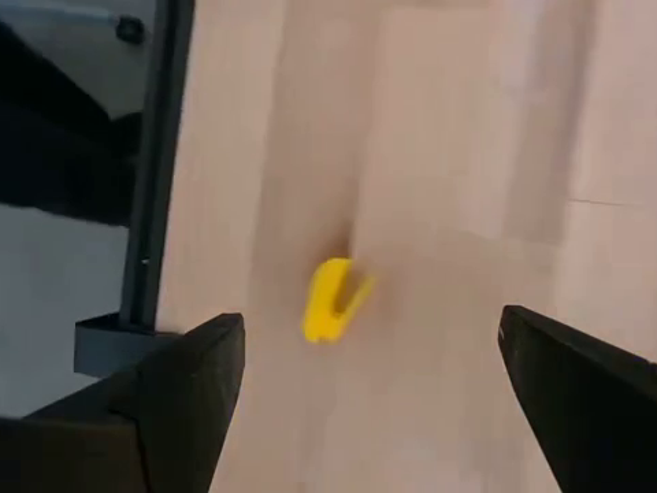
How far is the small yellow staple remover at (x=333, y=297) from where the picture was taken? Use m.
0.191 m

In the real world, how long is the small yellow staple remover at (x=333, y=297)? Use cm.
3.8 cm

